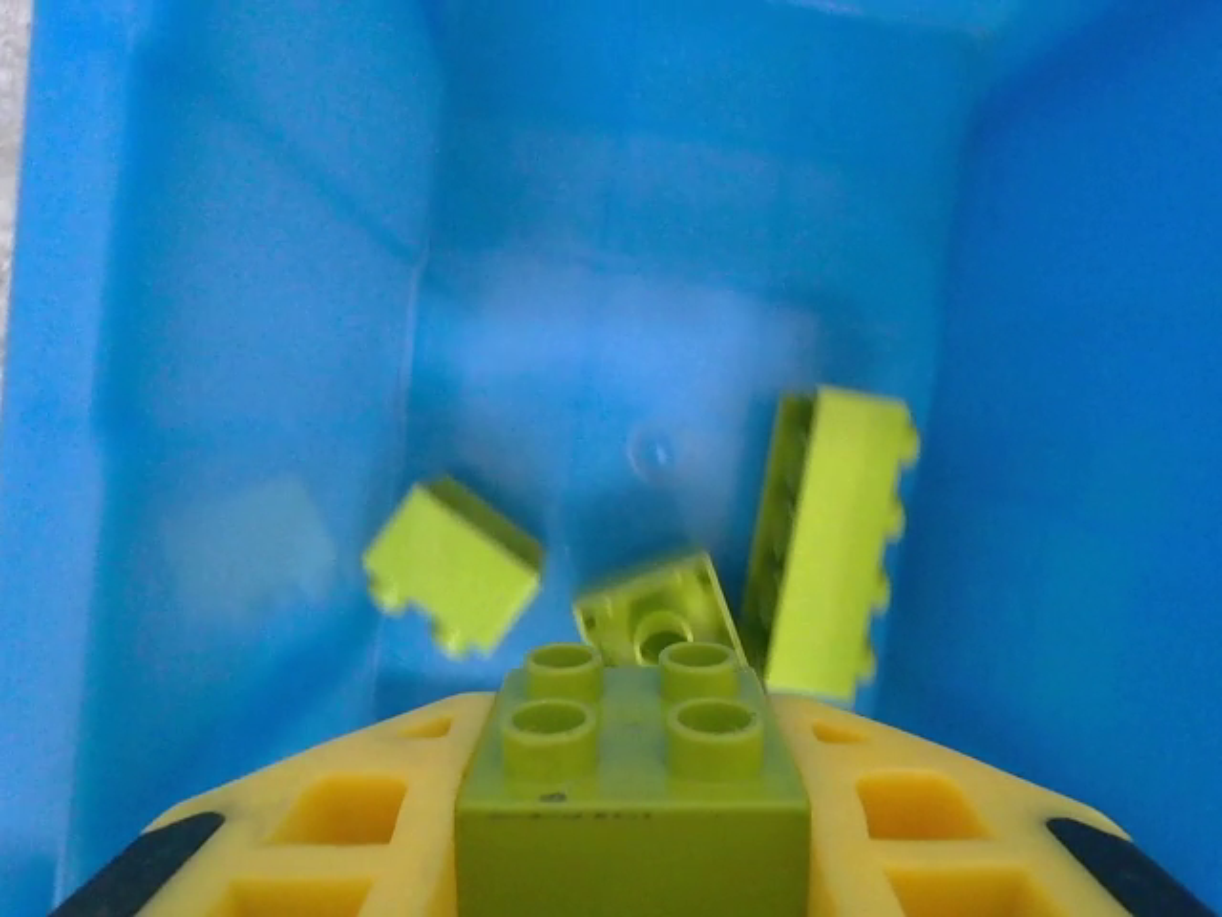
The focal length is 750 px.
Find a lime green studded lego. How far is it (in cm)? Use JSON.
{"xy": [625, 791], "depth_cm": 6.5}
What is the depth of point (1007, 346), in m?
0.152
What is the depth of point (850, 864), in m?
0.056
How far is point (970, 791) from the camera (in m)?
0.066
